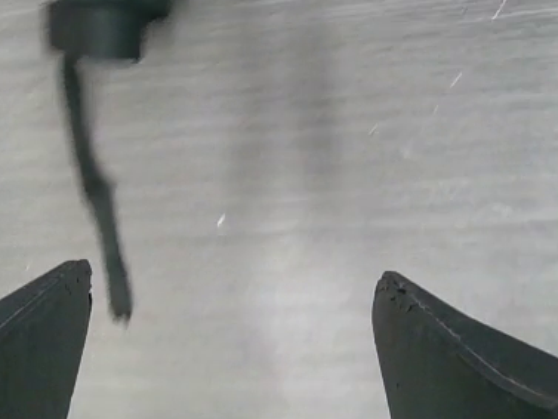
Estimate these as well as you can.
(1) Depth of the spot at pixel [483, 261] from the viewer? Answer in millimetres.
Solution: about 279 millimetres
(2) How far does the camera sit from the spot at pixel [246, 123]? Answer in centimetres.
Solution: about 28.1 centimetres
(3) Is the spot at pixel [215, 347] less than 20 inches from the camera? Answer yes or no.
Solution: yes
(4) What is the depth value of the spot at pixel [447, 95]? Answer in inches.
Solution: about 10.5 inches
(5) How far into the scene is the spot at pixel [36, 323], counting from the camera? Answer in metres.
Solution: about 0.108 metres
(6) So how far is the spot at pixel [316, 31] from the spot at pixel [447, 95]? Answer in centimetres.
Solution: about 6.6 centimetres
